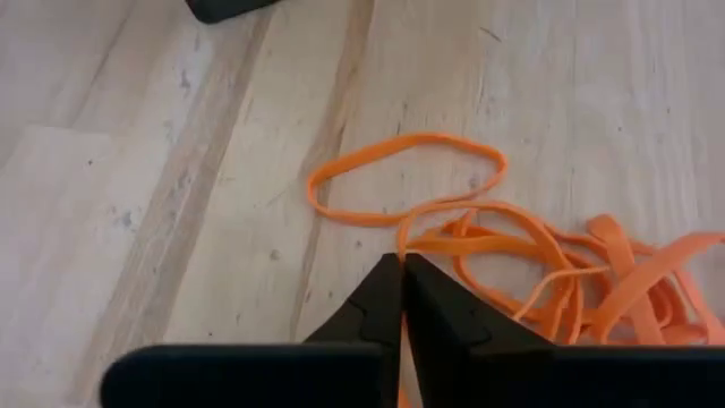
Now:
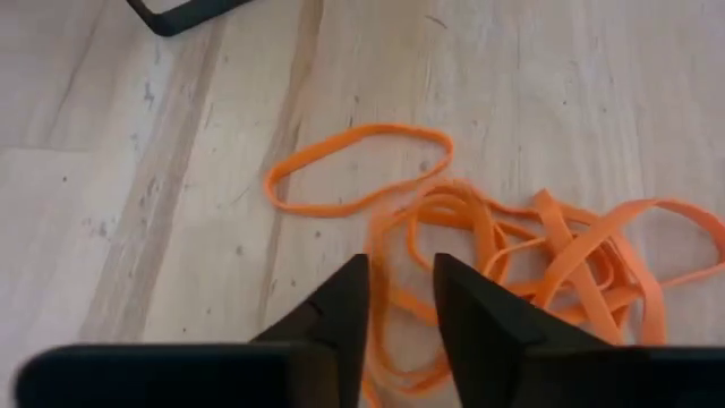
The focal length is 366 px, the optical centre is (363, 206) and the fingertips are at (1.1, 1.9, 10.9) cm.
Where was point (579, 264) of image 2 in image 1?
[639, 298]
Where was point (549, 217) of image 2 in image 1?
[613, 244]
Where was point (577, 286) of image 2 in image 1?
[634, 320]
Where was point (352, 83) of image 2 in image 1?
[401, 89]
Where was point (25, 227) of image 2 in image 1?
[44, 210]
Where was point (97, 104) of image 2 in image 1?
[131, 87]
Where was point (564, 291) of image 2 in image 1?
[620, 325]
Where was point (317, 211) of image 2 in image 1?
[360, 220]
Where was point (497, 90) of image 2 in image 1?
[551, 109]
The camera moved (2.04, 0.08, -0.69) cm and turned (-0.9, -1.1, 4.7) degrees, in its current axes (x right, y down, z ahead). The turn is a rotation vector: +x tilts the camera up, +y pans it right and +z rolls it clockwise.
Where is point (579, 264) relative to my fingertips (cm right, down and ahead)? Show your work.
Same point in image 1: (639, 298)
Lens distortion: small
Corrected for the turn = (639, 298) rotated by (0.9, 1.1, -4.7) degrees = (656, 270)
Shift in x = 656 - 579 = 77 px
Pixels from centre = 656 - 363 = 293 px
Depth = (focal length * move right - pixels from centre * move ahead) / shift = (366 * 2.04 - 293 * (-0.69)) / 77 = (746.64 - (-202.17)) / 77 = 948.81 / 77 = 12.3 cm
Right of the camera = (x - centre x) * depth / focal length = (579 - 363) * 12.3 / 366 = 7.3 cm
Down from the camera = (y - centre y) * depth / focal length = (264 - 206) * 12.3 / 366 = 1.9 cm
Offset = (right, down, depth) - fingertips = (7.3, 1.9, 12.3) - (1.1, 1.9, 10.9) = (6.2, 0.0, 1.4) cm
Would closing now pinch that exact spot? no
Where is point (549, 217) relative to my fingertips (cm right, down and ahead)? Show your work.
Same point in image 1: (613, 244)
Lens distortion: small
Corrected for the turn = (613, 244) rotated by (0.9, 1.1, -4.7) degrees = (625, 218)
Shift in x = 625 - 549 = 76 px
Pixels from centre = 625 - 363 = 262 px
Depth = (focal length * move right - pixels from centre * move ahead) / shift = (366 * 2.04 - 262 * (-0.69)) / 76 = (746.64 - (-180.78)) / 76 = 927.42 / 76 = 12.2 cm
Right of the camera = (x - centre x) * depth / focal length = (549 - 363) * 12.2 / 366 = 6.2 cm
Down from the camera = (y - centre y) * depth / focal length = (217 - 206) * 12.2 / 366 = 0.4 cm
Offset = (right, down, depth) - fingertips = (6.2, 0.4, 12.2) - (1.1, 1.9, 10.9) = (5.1, -1.5, 1.3) cm
Would closing now pinch that exact spot? no
